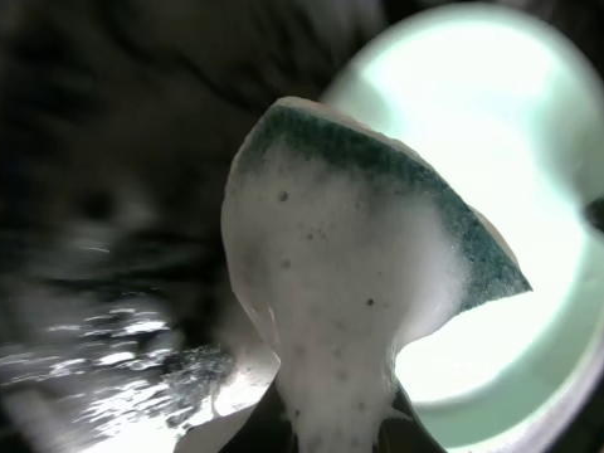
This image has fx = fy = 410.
Give the depth of the spot at pixel (x=118, y=82) relative to the camera. Use inches. Reply in plain English.
Answer: Depth: 5.4 inches.
How far away does the spot at pixel (x=159, y=79) sit from the point where this was shot? Use inches. Reply in plain English.
Answer: Depth: 5.6 inches.
How far into the scene is the spot at pixel (x=147, y=400), counting from the camera? Use inches. Reply in plain English.
Answer: I'd say 6.0 inches.
Depth of the spot at pixel (x=102, y=329) from the viewer? Use inches. Reply in plain English.
Answer: About 5.7 inches.
What's the distance to the spot at pixel (x=28, y=355) from the camera position? Use inches. Reply in plain English.
Answer: Somewhere near 5.4 inches.
The spot at pixel (x=313, y=98) from the spot at pixel (x=101, y=424), distance? Use inches. Reply in plain English.
Answer: Somewhere around 5.5 inches.
